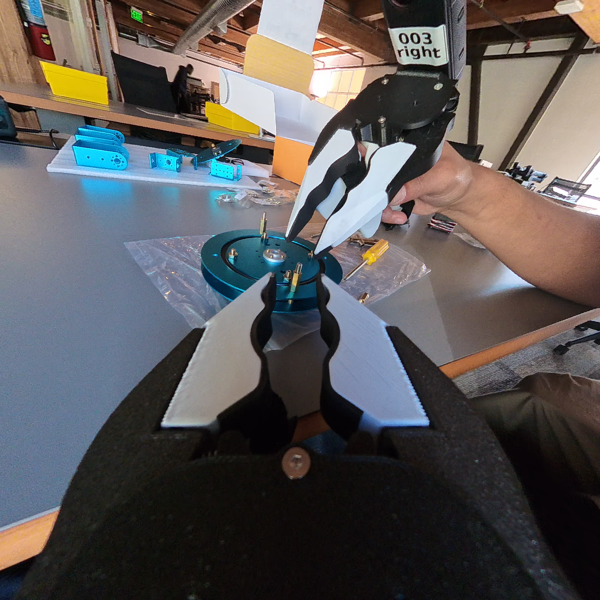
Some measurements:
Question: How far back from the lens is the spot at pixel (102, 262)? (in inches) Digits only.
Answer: 8

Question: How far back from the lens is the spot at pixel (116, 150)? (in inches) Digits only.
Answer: 17

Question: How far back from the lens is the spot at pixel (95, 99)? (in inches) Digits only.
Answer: 44

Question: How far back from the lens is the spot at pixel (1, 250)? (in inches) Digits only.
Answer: 8

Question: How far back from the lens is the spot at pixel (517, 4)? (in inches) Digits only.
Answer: 156

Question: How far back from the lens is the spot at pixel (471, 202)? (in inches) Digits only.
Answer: 11

